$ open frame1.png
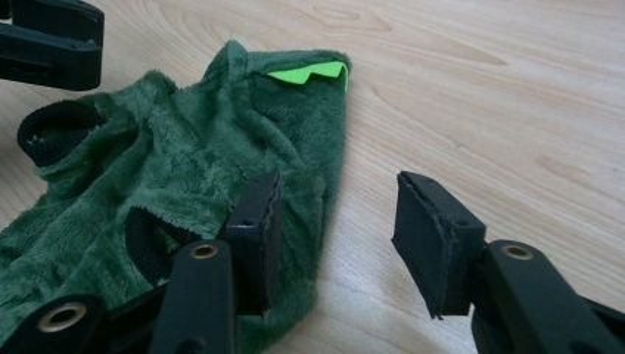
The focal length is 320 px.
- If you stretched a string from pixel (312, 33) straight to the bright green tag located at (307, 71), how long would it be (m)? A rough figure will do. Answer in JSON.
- {"answer_m": 0.06}
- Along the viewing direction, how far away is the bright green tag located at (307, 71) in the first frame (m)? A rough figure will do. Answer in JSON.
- {"answer_m": 0.17}
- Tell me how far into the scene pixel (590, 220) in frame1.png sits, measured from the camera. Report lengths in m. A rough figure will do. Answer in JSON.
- {"answer_m": 0.13}
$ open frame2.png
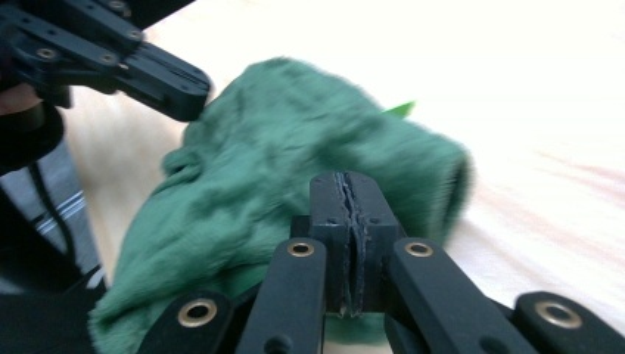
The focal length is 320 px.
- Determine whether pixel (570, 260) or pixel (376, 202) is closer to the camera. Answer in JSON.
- {"answer": "pixel (376, 202)"}
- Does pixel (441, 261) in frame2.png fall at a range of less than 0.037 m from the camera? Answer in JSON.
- {"answer": false}
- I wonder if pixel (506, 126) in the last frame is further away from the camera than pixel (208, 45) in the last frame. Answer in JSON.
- {"answer": false}
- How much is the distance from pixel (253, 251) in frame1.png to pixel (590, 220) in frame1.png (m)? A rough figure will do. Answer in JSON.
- {"answer_m": 0.14}
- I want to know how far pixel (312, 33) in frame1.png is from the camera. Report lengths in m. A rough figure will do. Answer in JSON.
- {"answer_m": 0.22}
